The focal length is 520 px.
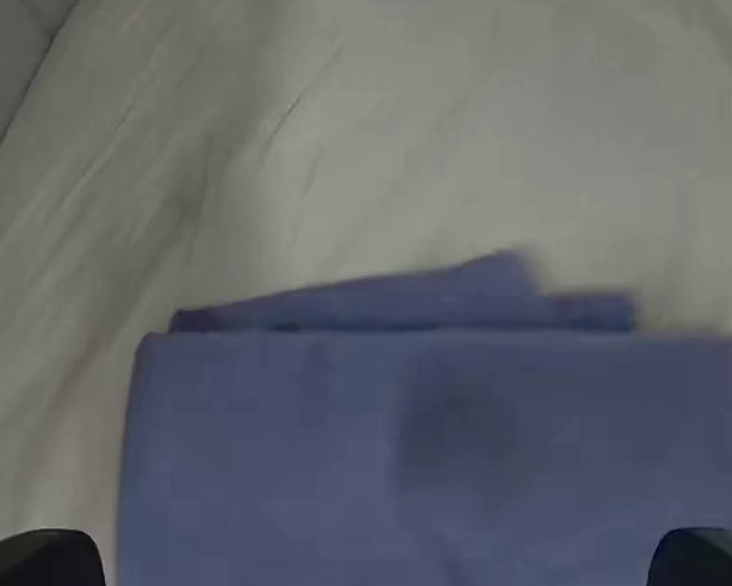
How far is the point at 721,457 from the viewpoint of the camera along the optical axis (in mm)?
159

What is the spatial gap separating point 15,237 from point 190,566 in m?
0.224

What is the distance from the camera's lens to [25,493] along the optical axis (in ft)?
0.683

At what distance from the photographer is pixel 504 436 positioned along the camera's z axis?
0.576ft

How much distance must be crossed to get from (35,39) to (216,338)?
1.027 feet

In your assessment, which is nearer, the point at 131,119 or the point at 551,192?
the point at 551,192

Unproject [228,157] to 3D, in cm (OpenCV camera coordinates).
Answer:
(-7.1, -7.0, 25.6)

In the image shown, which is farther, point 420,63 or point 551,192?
point 420,63

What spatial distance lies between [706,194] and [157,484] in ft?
0.888

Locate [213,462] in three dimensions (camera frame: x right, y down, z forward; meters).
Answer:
(-0.059, 0.066, 0.189)

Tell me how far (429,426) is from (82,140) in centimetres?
27.0

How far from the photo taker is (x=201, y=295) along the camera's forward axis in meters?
0.229

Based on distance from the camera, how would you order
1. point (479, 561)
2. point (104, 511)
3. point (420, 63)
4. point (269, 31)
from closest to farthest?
point (479, 561) → point (104, 511) → point (420, 63) → point (269, 31)

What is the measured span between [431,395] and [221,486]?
88mm

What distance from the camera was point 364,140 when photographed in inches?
9.57

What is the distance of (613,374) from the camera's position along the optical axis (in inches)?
7.00

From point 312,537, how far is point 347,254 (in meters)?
0.117

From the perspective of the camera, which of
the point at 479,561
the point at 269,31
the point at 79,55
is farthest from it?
the point at 79,55

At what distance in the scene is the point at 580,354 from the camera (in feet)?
0.598

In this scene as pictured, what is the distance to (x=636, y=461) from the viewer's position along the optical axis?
164 mm

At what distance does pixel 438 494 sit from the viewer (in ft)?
0.564

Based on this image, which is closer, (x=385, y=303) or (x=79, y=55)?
(x=385, y=303)

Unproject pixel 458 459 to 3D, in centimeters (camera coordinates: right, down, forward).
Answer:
(3.3, 5.9, 17.5)
